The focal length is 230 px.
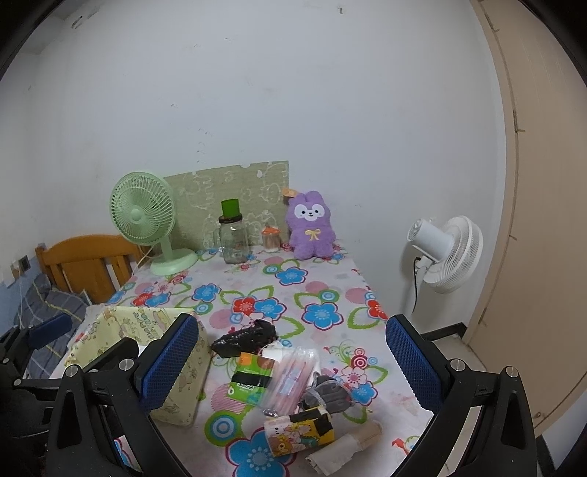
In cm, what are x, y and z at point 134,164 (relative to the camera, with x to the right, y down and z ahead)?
(-58.8, -32.7, 65.2)

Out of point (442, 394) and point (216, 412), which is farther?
point (216, 412)

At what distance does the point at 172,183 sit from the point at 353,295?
27.16 inches

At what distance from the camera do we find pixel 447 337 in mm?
1136

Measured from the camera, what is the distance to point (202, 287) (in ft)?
1.817

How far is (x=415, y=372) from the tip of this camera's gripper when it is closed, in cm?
7.6

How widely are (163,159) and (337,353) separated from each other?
31.27 inches

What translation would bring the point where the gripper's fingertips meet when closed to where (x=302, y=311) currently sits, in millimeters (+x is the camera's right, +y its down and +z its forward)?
(21, 86, 321)

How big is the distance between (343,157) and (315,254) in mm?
347

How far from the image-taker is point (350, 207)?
30.56 inches

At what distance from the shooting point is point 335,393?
0.240 meters

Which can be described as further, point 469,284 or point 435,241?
point 469,284

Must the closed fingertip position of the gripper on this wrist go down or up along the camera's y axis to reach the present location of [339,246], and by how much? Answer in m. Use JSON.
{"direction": "up", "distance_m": 0.054}

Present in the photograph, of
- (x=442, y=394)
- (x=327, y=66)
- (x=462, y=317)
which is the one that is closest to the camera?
(x=442, y=394)

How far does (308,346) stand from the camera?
361mm

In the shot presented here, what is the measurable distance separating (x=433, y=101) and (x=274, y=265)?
0.876 meters

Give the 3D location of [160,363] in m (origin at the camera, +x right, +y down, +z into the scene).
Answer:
(-0.051, 0.043, 0.069)

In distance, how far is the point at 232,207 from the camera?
62.3 centimetres

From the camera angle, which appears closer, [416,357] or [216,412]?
[416,357]

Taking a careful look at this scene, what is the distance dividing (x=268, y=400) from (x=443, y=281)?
0.655 metres

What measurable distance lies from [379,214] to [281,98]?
1.777 feet

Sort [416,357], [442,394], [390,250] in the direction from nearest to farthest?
[442,394] < [416,357] < [390,250]

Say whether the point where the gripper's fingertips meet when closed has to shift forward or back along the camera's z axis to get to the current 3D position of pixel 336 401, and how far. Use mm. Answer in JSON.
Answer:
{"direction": "forward", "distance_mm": 103}

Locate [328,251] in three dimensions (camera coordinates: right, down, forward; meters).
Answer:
(0.110, 0.002, 0.667)

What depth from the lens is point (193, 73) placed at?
21.44 inches

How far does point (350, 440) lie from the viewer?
186 millimetres

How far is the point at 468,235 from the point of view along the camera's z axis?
0.560 m
